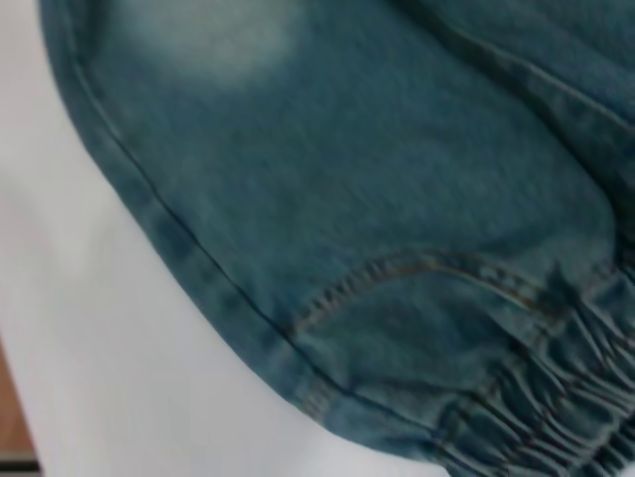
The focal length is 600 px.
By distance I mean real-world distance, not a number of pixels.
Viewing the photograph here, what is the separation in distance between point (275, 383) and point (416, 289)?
0.075 m

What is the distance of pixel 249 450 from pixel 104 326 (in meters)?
0.107

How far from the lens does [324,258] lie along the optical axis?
27.5cm

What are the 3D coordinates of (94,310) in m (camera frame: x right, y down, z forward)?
(-0.122, 0.038, 0.323)

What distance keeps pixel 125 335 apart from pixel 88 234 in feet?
0.223

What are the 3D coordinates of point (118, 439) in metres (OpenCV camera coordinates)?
(-0.099, 0.096, 0.293)

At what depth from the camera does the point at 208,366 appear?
11.31 inches

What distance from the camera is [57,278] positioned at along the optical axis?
33.9cm

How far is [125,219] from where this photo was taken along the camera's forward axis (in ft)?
1.097

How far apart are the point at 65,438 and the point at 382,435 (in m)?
0.165

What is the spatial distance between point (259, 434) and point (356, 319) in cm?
6.7

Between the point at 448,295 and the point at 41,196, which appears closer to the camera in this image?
the point at 448,295

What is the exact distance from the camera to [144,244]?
32.4cm

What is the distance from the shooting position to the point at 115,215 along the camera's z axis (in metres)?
0.338

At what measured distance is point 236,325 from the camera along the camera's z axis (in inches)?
11.21

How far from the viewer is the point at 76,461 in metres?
0.298

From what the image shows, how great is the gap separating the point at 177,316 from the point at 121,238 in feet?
0.200

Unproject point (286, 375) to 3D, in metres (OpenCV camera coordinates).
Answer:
(-0.017, 0.060, 0.267)

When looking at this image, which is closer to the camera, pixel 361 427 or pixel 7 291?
pixel 361 427

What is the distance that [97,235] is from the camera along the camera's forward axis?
1.110 ft

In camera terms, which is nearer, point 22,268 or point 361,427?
point 361,427
